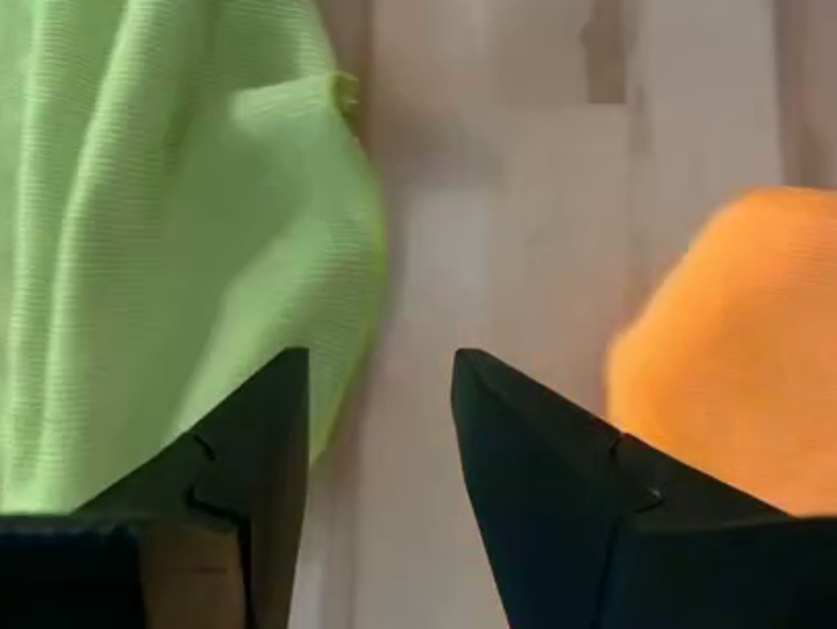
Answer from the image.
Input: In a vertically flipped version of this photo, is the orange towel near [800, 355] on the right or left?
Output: right
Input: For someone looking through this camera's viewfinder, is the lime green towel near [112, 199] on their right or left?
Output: left
